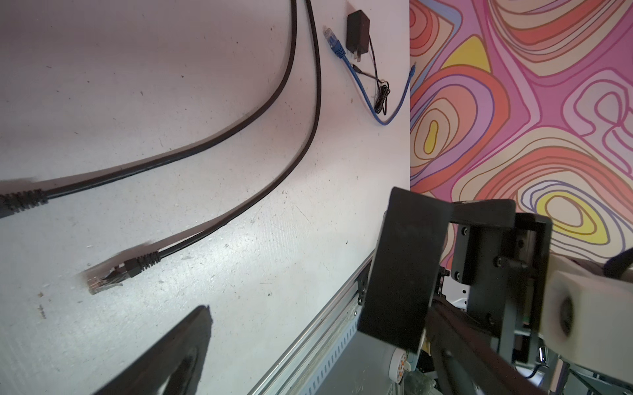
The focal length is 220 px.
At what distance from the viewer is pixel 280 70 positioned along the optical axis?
0.275m

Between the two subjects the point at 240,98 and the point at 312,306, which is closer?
the point at 240,98

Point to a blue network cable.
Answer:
[363,89]

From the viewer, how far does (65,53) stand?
0.470ft

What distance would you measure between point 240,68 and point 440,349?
0.881 feet

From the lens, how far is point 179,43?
19.1 centimetres

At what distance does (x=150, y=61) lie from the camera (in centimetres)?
17.7

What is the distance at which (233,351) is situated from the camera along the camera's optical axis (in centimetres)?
26.3

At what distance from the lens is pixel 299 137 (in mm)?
312

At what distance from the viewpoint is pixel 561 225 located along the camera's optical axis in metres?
0.553

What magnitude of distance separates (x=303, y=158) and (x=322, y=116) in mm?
74

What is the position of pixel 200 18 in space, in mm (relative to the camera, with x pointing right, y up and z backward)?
(-108, 150, -201)

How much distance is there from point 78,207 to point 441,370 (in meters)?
0.232

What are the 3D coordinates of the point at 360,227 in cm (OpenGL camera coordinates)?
(9.0, -6.7, -47.6)

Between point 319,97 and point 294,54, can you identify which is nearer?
point 294,54

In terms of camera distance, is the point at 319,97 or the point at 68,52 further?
the point at 319,97

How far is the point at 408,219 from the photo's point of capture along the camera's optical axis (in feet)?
0.344

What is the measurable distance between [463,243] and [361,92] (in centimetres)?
31.8
